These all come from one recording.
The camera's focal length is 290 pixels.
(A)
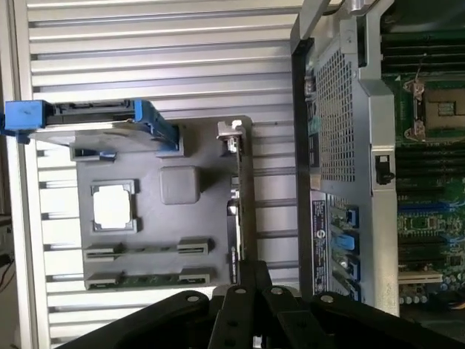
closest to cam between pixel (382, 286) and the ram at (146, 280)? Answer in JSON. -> {"value": "pixel (382, 286)"}
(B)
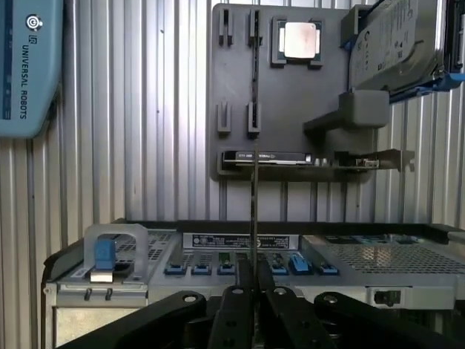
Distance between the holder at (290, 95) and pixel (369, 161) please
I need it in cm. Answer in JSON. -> {"value_cm": 12.8}
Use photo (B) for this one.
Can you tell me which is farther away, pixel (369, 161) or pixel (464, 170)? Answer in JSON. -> {"value": "pixel (464, 170)"}
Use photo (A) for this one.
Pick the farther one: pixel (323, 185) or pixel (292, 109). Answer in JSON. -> {"value": "pixel (292, 109)"}
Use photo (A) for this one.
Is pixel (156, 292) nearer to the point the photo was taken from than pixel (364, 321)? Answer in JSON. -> {"value": false}
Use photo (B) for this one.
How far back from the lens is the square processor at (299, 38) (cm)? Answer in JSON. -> {"value_cm": 35.0}
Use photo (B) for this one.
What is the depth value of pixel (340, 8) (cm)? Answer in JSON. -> {"value_cm": 36.7}
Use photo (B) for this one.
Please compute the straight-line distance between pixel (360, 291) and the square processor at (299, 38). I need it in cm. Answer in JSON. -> {"value_cm": 28.4}
